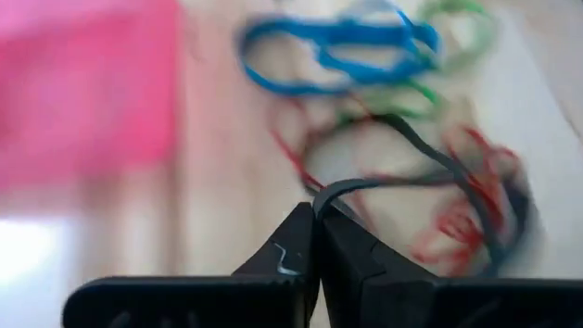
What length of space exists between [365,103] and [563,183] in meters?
0.13

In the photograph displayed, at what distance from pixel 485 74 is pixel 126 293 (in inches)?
9.91

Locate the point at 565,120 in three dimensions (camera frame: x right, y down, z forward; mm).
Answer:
(179, -28, 193)

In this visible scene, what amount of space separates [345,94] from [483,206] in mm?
118

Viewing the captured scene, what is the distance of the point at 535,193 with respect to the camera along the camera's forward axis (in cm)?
18.2

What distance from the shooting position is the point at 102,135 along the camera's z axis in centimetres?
24.6

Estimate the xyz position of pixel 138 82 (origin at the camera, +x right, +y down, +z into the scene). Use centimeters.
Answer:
(-13.3, -7.0, 25.9)

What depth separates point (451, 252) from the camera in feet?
0.58

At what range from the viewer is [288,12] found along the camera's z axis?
0.26m

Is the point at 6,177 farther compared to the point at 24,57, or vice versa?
the point at 24,57

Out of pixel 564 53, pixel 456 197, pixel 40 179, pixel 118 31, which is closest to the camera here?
pixel 456 197

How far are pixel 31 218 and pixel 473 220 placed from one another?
318 mm

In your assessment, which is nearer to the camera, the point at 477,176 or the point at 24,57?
the point at 477,176

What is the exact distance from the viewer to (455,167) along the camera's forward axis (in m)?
0.19

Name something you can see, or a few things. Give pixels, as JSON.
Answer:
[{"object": "black band", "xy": [429, 158]}]

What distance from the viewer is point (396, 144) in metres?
0.21

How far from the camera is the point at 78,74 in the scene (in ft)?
0.90

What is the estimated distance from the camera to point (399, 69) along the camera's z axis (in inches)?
8.68
